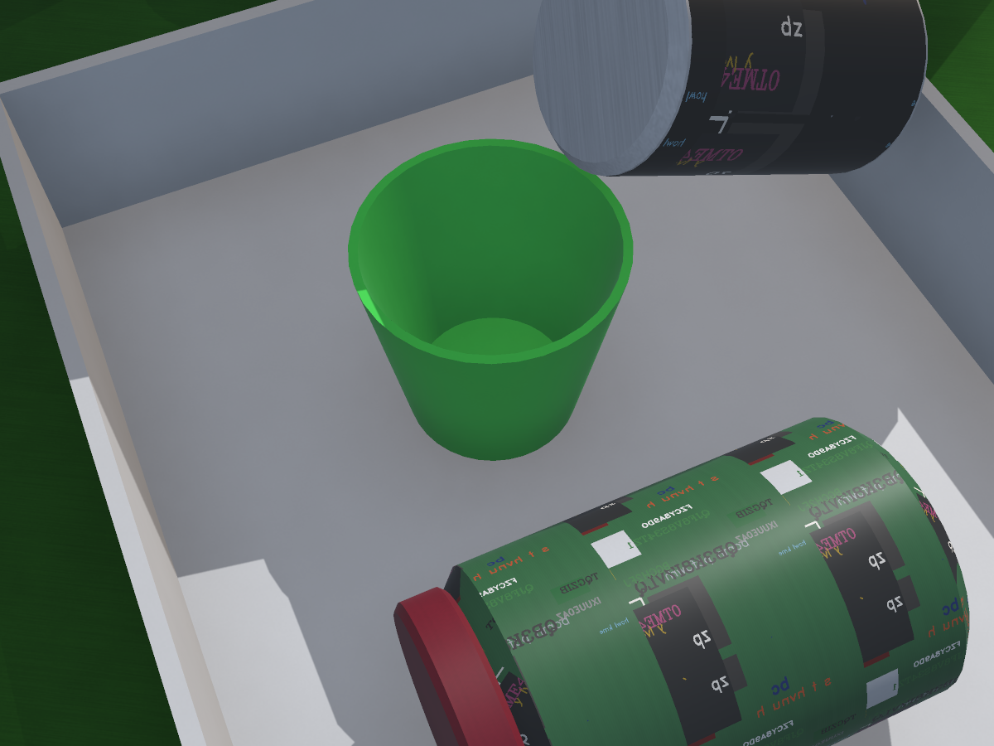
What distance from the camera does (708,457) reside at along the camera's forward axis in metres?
0.429

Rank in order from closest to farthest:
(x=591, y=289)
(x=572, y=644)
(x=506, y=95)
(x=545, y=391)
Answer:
(x=572, y=644), (x=545, y=391), (x=591, y=289), (x=506, y=95)

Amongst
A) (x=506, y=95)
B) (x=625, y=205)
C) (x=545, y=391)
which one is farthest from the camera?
(x=506, y=95)

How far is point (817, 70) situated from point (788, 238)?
117 mm

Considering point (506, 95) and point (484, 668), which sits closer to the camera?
point (484, 668)

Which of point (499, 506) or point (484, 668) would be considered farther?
point (499, 506)

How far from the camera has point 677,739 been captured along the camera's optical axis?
0.304 metres

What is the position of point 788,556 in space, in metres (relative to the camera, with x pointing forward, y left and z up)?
(0.316, -0.075, -0.047)

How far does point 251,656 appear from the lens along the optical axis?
15.41 inches

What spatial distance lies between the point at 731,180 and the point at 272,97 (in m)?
0.184

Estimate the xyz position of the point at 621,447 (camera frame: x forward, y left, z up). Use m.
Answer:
(0.431, -0.044, -0.026)

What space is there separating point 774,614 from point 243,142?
11.44 inches

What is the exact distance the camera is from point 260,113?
19.00 inches

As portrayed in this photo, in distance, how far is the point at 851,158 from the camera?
0.411 m

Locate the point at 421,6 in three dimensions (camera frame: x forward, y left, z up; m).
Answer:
(0.474, 0.029, 0.140)

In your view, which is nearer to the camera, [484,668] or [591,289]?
[484,668]

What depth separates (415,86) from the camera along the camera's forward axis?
0.506m

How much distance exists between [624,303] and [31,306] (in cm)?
22.5

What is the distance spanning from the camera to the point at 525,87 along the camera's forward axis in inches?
20.71

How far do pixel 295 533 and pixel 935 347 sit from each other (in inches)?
9.45

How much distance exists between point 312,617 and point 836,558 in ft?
0.559

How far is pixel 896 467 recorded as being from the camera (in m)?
0.332

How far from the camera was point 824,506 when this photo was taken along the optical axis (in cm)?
32.4
